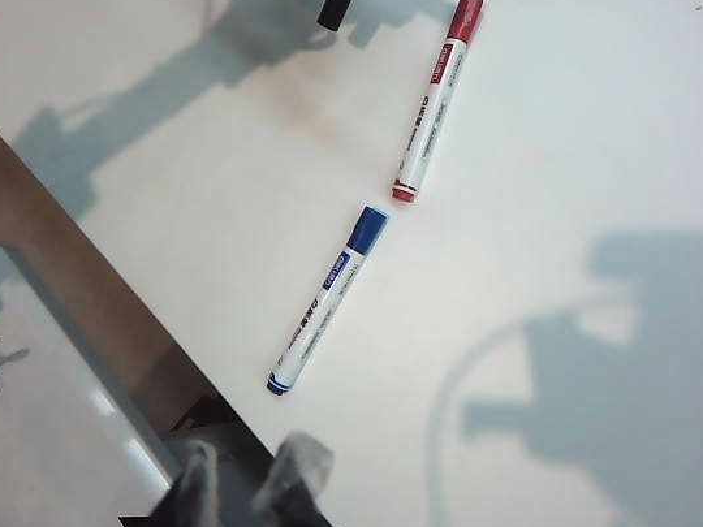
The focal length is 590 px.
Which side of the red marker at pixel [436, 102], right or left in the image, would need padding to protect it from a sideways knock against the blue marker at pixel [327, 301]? left
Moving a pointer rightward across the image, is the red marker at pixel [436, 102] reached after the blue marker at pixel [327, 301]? yes
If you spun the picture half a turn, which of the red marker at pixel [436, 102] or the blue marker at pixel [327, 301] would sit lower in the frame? the red marker
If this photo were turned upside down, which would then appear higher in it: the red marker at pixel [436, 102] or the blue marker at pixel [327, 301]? the blue marker
